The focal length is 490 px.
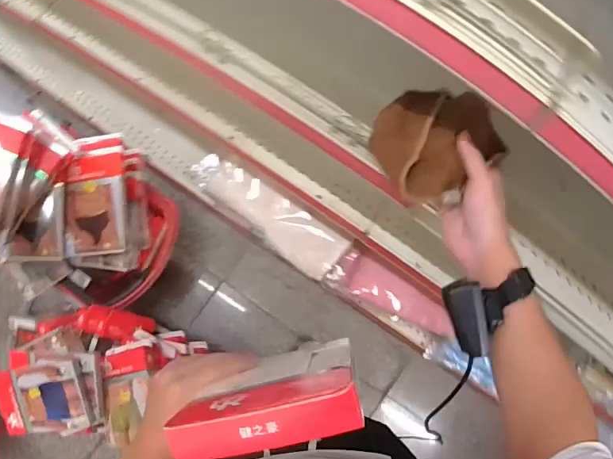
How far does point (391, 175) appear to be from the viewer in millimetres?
472

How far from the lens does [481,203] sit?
1.474ft

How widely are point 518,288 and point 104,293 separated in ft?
3.40

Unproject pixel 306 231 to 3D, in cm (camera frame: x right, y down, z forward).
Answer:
(0.0, 0.6, 121.0)

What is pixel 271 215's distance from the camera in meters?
1.23

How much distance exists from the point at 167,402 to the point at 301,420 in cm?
16.9

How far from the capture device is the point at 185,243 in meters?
1.48

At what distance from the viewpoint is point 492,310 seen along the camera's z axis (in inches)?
16.54

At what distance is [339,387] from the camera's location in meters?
0.30

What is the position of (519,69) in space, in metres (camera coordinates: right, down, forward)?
(0.159, -0.115, 0.323)

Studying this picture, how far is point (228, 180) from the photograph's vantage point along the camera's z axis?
1.20 metres

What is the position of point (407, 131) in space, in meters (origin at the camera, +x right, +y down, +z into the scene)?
(0.100, -0.095, 0.466)

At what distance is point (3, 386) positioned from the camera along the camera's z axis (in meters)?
0.79

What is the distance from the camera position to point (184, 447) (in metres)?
0.30
